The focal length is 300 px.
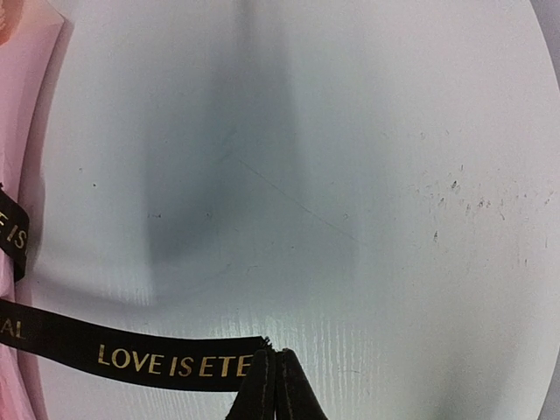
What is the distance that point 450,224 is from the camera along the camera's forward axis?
16.1cm

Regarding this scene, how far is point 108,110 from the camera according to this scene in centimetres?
14.4

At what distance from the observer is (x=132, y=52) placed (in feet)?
0.475

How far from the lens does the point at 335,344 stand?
15.6 cm

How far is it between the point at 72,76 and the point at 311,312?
196 millimetres

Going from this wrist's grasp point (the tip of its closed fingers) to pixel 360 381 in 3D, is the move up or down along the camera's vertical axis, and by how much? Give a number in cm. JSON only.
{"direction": "down", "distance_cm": 5.2}

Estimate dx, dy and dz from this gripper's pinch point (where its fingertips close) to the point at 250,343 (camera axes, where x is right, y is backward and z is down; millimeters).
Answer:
(-14, -55, 19)

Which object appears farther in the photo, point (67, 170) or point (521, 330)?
point (521, 330)

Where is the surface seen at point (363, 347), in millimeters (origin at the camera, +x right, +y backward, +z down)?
(52, -157, 80)

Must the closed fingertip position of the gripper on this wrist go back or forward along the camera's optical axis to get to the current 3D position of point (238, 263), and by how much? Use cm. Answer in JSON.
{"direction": "forward", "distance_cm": 5.7}

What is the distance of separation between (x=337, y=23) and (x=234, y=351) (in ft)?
0.629

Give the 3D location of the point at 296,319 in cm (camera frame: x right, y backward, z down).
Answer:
(1.2, -15.4, 5.8)

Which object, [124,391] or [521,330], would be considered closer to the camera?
[124,391]

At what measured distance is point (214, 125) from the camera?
0.149 metres

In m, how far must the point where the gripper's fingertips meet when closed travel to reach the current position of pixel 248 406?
0.038

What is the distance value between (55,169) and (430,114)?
0.224m

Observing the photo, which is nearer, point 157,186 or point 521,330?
point 157,186

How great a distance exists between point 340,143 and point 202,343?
0.121 meters

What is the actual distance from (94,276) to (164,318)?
0.047 metres

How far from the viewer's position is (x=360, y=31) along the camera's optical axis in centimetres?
15.5

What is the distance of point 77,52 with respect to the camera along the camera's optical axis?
14.1cm

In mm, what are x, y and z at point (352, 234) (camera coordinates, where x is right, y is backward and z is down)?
(42, -156, 12)

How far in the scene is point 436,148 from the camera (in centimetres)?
16.0

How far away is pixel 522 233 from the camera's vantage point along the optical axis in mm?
167

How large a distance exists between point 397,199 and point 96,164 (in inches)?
6.58
